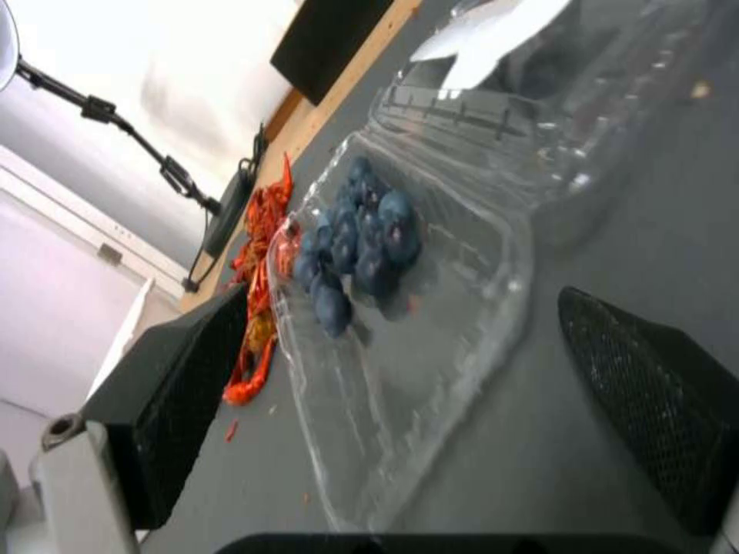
> I'm trying to tell which is farther from the camera, the lid at 531,117 or the spot at pixel 131,105.
the spot at pixel 131,105
> Please verify whether the lens is less than 220 centimetres from the spot at pixel 51,396. Yes or no?
yes
> If you measured from the camera, would the container at 401,323 or the spot at pixel 247,265 be closer?
the container at 401,323
